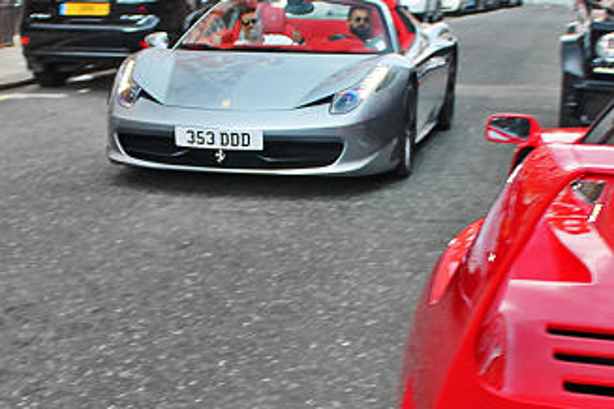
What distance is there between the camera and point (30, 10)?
14299 mm

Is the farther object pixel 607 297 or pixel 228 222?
pixel 228 222

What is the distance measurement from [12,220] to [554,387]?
559cm

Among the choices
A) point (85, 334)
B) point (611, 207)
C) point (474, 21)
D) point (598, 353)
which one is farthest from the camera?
point (474, 21)

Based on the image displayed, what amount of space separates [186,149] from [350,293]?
2.39 meters

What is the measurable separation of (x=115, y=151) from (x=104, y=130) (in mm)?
2872

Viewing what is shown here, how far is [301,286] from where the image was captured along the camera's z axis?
563 cm

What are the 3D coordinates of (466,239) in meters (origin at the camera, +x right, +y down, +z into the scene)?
(0.41, 0.09, 3.13)

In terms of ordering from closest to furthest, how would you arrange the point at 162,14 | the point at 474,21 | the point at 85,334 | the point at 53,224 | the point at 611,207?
the point at 611,207 → the point at 85,334 → the point at 53,224 → the point at 162,14 → the point at 474,21

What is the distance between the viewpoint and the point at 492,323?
6.37 ft

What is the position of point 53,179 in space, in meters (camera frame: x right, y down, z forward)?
(-1.70, -0.17, 8.28)

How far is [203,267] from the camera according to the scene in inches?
234

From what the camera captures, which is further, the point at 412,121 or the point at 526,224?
the point at 412,121

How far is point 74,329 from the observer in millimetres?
4936

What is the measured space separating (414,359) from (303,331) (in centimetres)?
246

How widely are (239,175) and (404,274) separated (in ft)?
8.99

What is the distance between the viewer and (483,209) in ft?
24.5

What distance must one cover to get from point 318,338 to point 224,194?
119 inches

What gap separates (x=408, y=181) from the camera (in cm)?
838

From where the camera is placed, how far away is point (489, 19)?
133ft

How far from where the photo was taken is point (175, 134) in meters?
7.57

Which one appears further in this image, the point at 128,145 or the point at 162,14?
the point at 162,14

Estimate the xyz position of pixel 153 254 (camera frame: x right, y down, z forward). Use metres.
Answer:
(-0.78, 0.25, 6.19)
